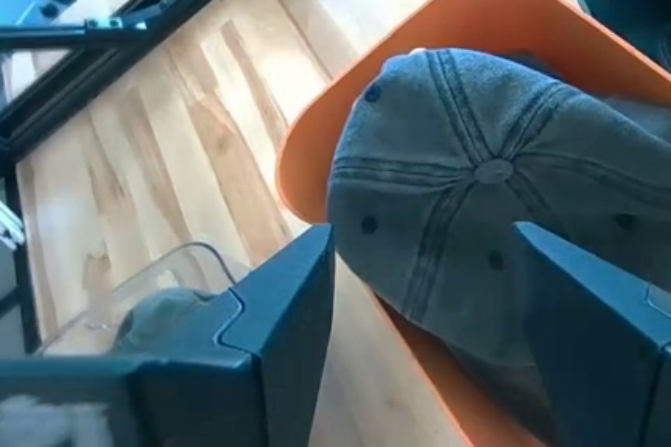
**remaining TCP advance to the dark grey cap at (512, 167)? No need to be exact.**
Approx. 4 inches.

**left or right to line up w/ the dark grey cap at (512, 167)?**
Right.

